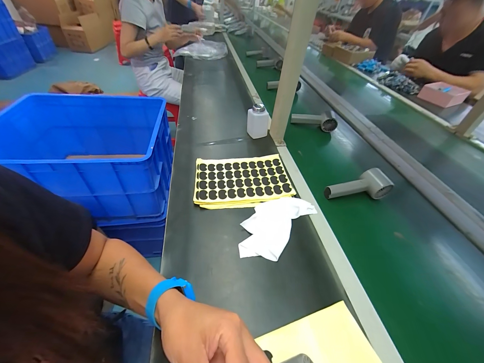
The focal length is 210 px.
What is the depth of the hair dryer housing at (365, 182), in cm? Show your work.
Endpoints: (326, 198), (385, 174)
Actual size ≈ 15.0 cm
Size in the image = √((385 - 326)² + (198 - 174)²) = 64 px
Distance = focal length · actual size / size in the image = 210 · 15.0 / 64 = 49.2 cm
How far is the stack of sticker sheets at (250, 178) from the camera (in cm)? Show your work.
Endpoints: (192, 197), (296, 191)
Actual size ≈ 25.8 cm
Size in the image = √((296 - 192)² + (197 - 191)²) = 104 px
Distance = focal length · actual size / size in the image = 210 · 25.8 / 104 = 52.1 cm
